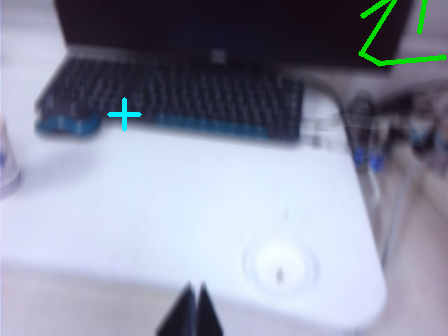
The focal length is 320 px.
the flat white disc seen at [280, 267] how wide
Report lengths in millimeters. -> 76 millimeters
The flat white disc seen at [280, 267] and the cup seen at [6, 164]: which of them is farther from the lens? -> the cup
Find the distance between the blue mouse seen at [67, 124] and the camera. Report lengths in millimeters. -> 472 millimeters
